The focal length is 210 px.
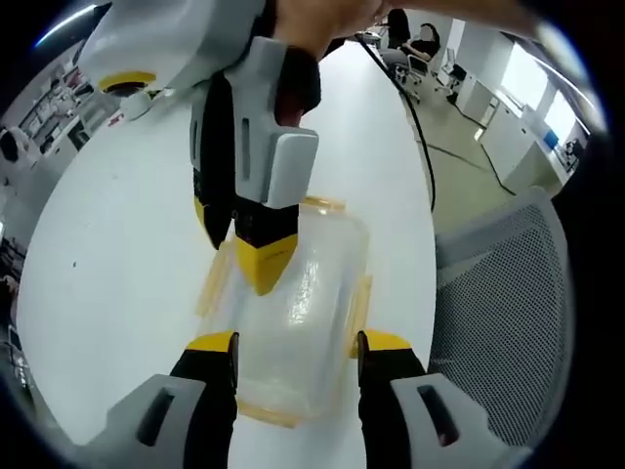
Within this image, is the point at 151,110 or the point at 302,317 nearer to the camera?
the point at 302,317

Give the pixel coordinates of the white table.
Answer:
[107,244]

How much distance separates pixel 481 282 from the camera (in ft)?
0.607

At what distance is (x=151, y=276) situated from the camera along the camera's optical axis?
21.0 cm

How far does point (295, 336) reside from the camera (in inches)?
7.51

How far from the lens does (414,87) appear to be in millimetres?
2349

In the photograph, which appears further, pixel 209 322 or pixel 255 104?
pixel 209 322

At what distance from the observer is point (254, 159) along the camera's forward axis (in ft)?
0.250

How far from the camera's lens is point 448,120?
76.34 inches

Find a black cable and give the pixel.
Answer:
[419,128]

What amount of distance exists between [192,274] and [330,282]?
0.160 meters

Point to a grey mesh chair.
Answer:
(498,293)

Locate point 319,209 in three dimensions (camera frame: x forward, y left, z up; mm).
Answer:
(259, -17, 34)

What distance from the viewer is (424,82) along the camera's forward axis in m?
2.546

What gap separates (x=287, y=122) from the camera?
0.074 metres

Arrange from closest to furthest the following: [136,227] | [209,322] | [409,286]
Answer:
[209,322]
[409,286]
[136,227]

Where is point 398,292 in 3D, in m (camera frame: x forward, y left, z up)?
(0.213, -0.105, -0.064)

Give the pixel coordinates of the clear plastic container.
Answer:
(298, 293)

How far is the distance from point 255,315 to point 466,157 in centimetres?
241.7

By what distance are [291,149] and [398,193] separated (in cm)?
25.0

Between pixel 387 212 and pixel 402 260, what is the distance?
69mm
